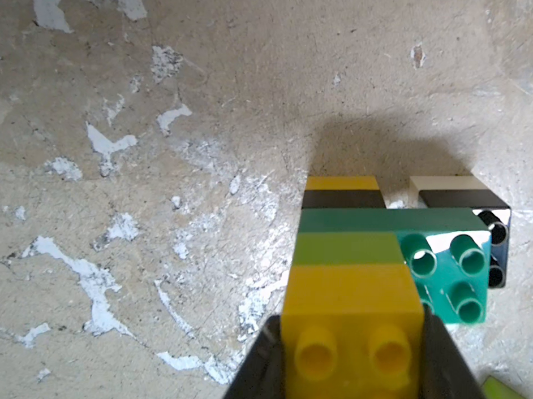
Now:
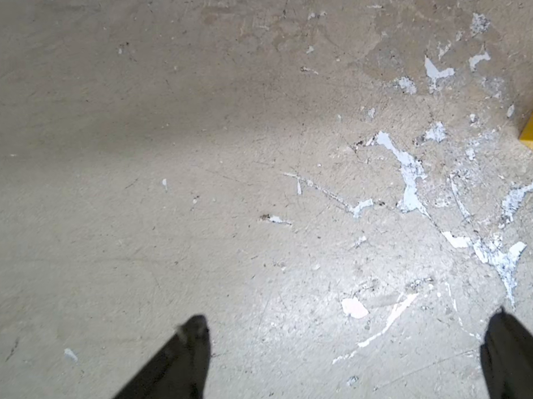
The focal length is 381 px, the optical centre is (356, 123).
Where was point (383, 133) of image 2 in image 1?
[44, 238]
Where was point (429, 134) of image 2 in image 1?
[113, 232]
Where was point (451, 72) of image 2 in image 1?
[131, 140]
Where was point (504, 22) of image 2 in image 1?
[206, 53]
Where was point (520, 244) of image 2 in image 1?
hidden
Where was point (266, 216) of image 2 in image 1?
out of view
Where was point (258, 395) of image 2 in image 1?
out of view
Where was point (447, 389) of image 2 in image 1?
out of view
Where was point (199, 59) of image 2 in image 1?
out of view
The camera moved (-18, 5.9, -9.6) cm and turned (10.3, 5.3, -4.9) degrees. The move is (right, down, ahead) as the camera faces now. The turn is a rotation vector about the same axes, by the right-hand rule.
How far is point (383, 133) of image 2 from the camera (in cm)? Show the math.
Match in image 1: (44, 238)
Lens distortion: small, but non-square pixels can throw off triangulation
Depth: about 24.5 cm
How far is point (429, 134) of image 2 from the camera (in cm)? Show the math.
Match in image 1: (113, 232)
Lens distortion: small, but non-square pixels can throw off triangulation
Depth: about 25.0 cm
